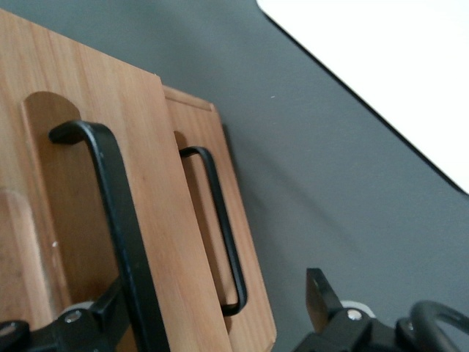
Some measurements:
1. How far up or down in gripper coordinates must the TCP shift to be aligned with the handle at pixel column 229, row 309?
down by 0.095 meters
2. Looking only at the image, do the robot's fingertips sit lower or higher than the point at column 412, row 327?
higher
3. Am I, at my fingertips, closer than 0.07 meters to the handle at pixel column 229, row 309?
no
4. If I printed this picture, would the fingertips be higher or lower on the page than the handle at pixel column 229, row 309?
higher
